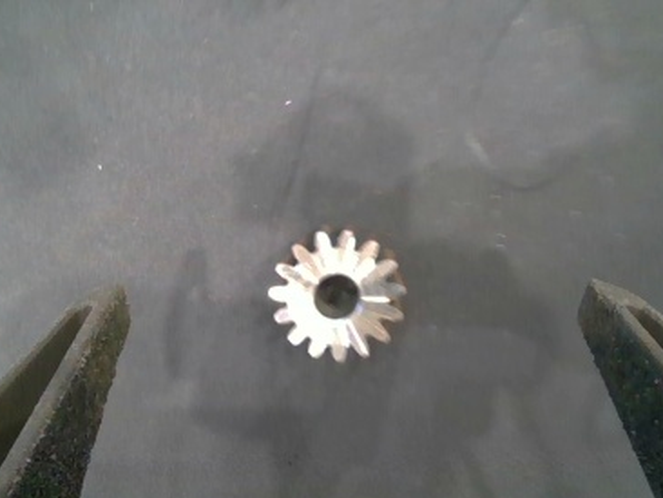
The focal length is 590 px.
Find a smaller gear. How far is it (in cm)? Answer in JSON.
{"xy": [341, 288], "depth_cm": 19.4}
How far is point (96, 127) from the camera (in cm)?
20.3
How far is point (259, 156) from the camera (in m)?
0.201
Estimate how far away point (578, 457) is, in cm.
21.9
